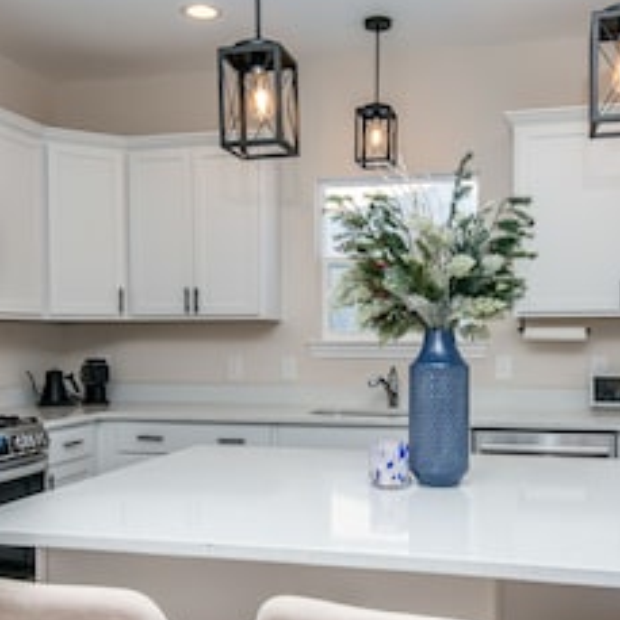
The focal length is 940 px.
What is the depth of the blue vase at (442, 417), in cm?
230.1
